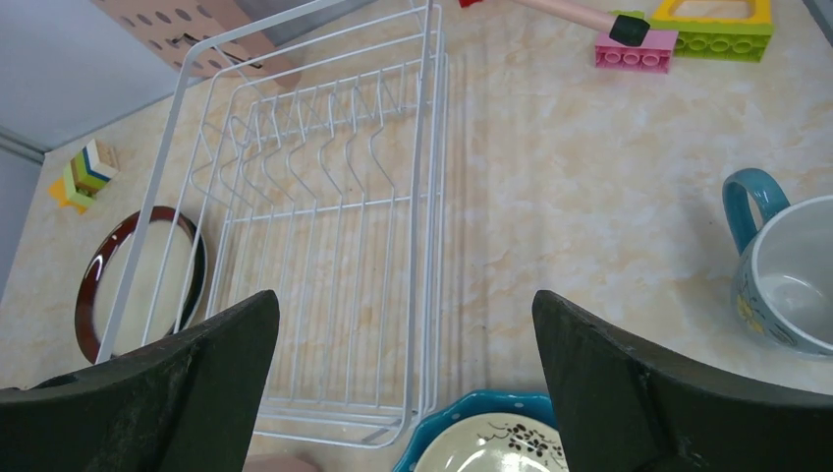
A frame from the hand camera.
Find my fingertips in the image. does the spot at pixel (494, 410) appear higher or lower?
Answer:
Lower
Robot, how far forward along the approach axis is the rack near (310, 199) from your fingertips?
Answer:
27.6cm
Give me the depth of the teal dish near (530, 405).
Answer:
30.8cm
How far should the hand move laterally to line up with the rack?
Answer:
Left: 11.9cm
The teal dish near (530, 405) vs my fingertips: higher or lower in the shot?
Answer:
Lower
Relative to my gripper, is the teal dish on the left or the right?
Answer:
Right
